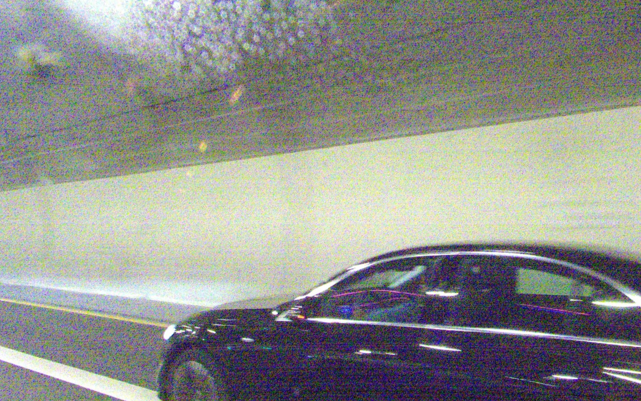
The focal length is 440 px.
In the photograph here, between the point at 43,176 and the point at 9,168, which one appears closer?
the point at 43,176

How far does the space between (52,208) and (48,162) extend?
1547 mm

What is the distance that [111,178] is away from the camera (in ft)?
39.6

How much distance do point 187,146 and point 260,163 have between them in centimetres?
203

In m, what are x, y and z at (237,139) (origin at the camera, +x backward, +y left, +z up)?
(-9.07, 1.63, 1.15)

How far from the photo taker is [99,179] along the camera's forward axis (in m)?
12.4

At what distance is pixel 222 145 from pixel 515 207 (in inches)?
235

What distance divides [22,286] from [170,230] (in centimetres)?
637

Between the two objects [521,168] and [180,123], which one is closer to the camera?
[521,168]

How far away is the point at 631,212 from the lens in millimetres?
5235

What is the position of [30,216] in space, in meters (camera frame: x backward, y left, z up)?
(-15.27, 9.36, -0.54)

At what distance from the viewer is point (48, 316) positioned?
28.8 feet

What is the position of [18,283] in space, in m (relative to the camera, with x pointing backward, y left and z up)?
(-14.80, 9.55, -2.57)

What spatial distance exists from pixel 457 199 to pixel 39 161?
41.3 feet

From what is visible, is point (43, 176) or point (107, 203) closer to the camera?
point (107, 203)

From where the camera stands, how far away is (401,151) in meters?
7.10

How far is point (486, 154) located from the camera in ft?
20.6

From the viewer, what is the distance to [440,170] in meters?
6.74

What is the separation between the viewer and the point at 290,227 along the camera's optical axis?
867 cm

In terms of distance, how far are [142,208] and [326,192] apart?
5716mm

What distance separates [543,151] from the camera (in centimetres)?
581

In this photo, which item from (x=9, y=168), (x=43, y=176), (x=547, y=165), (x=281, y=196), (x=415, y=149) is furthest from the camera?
(x=9, y=168)

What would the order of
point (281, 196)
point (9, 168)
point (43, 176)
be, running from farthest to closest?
point (9, 168), point (43, 176), point (281, 196)
